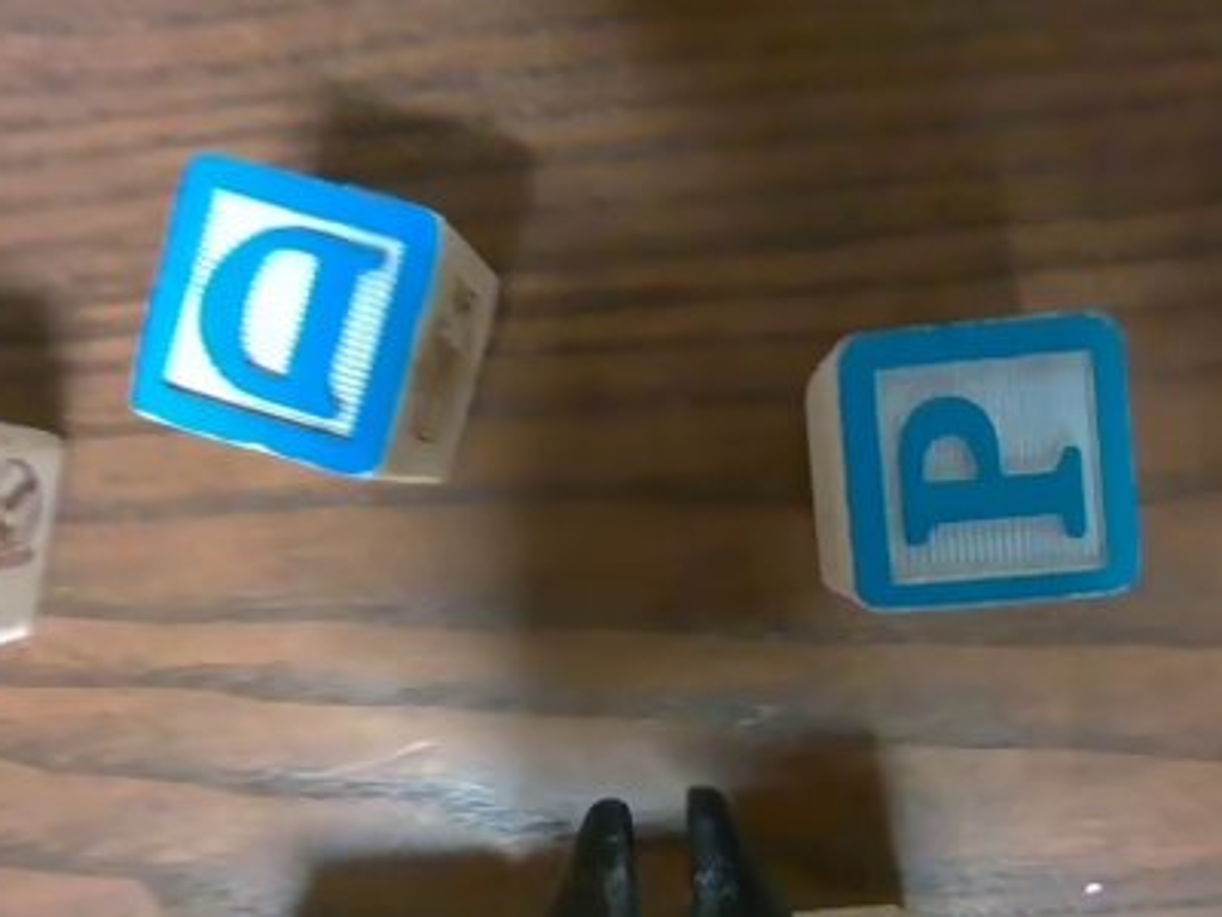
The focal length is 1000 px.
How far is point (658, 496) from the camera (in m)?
0.136
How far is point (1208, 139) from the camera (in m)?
0.131
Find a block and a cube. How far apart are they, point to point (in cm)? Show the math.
Block: at (325, 294), depth ≈ 10.8 cm
Cube: at (963, 414), depth ≈ 10.4 cm
Difference in the image plane ≈ 7.0 cm
Depth difference = 10.8 − 10.4 = 0.4 cm
Total distance = √(difference in the image plane² + depth difference²) = √(7.0² + 0.4²) = 7.0 cm
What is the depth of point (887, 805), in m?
0.135
